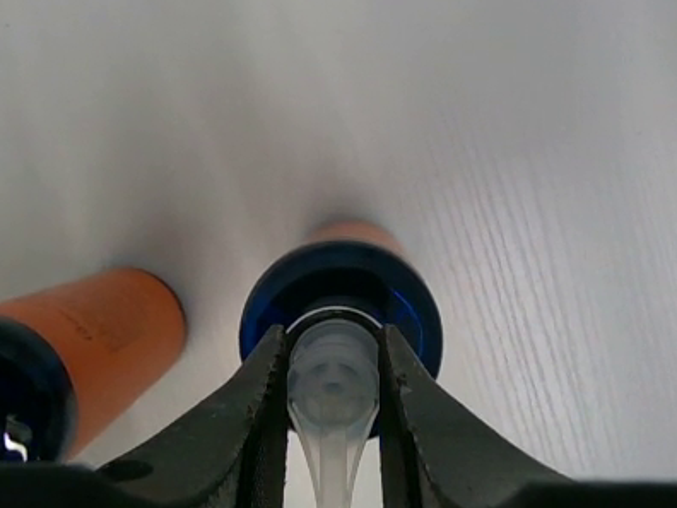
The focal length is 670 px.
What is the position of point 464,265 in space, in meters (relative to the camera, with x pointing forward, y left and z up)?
(0.310, -0.058, -0.005)

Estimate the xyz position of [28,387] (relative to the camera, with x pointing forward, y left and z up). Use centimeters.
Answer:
(18.0, 8.3, -3.6)

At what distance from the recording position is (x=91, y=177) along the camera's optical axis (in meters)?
0.310

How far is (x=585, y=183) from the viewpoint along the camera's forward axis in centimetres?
30.4

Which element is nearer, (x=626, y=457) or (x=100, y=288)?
(x=100, y=288)

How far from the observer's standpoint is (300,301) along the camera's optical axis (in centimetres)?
17.5

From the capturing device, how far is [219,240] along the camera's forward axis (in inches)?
12.26

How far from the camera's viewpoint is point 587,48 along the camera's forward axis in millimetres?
298

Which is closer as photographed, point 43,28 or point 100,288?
point 100,288

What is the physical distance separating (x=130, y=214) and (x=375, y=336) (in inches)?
7.74

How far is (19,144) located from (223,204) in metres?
0.098

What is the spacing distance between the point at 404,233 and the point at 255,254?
0.069 meters

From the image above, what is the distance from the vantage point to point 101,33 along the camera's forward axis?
30.3 centimetres

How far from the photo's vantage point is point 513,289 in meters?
0.310

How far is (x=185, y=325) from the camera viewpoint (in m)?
0.313

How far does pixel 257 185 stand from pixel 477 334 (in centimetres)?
12.3

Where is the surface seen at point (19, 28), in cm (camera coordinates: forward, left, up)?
(30.4, 14.5, 10.3)

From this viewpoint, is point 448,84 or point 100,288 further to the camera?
point 448,84

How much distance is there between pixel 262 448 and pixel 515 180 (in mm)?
237

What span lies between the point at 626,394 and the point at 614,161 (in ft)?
0.359

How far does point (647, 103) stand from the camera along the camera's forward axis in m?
0.299
